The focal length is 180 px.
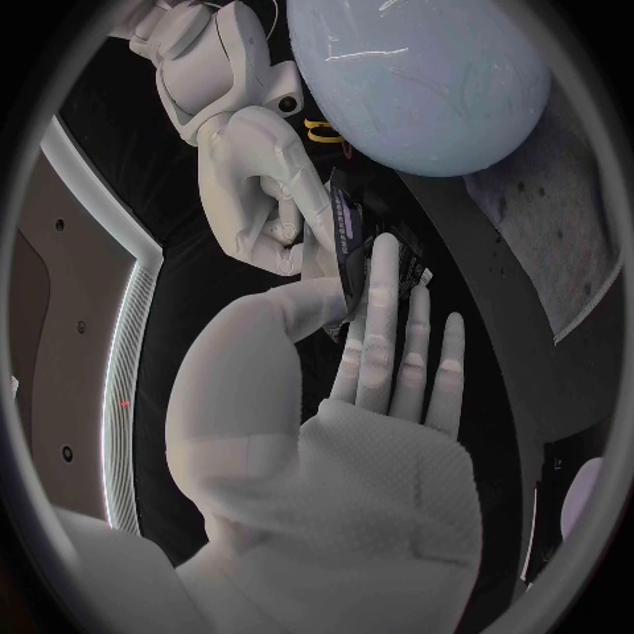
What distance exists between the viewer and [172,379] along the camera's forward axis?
69.1cm

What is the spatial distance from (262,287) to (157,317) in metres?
0.827

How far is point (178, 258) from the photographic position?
39.98 inches

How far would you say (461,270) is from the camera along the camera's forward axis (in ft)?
0.734

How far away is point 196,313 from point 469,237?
1038mm

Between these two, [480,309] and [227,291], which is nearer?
[480,309]

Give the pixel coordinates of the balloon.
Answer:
(420, 73)

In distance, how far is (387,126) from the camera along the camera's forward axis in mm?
71

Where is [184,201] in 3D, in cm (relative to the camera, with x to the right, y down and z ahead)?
(-91.3, -62.0, 91.8)

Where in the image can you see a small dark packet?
(353, 247)

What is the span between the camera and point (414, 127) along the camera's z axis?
0.064 meters

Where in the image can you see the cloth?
[554, 223]

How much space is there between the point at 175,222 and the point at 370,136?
1510 millimetres

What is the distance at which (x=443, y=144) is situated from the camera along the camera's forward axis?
0.214 ft

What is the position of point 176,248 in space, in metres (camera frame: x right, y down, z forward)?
(-1.082, -0.407, 1.070)

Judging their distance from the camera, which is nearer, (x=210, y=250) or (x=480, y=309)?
(x=480, y=309)

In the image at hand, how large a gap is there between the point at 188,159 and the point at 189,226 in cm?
43.9

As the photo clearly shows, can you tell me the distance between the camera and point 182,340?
2.493ft

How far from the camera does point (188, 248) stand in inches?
39.77
